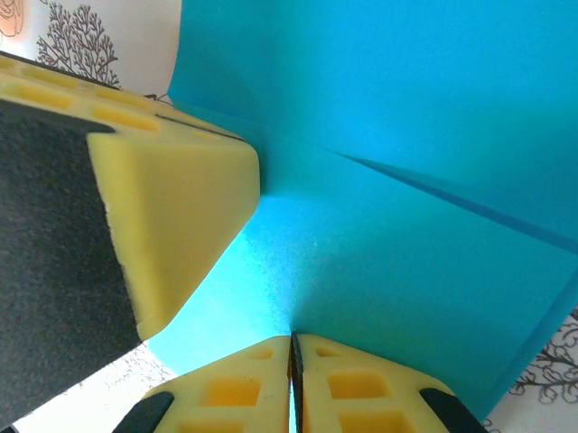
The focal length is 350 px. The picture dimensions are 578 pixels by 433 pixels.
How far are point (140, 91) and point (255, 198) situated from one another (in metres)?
0.048

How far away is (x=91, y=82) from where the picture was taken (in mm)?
77

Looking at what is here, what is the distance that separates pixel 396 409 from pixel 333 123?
0.174 ft

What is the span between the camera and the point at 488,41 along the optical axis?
0.054 metres

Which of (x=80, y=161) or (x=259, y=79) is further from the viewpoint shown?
(x=259, y=79)

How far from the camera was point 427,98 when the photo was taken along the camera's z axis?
0.198 feet

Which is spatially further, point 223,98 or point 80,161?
point 223,98

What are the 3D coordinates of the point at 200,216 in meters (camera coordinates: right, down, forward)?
(-0.016, 0.000, 0.062)

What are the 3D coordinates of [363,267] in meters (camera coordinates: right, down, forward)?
(0.015, 0.011, 0.076)

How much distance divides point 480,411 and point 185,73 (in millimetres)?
100

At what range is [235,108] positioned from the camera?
0.082 m

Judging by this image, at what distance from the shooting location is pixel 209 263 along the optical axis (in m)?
0.068

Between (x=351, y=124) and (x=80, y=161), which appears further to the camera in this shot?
(x=351, y=124)

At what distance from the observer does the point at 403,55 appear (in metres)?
0.060

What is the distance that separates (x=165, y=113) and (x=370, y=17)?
4.5cm

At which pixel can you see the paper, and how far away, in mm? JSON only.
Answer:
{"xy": [406, 271], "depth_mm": 71}

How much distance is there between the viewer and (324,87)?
6.9 cm

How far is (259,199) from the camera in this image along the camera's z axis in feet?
0.280
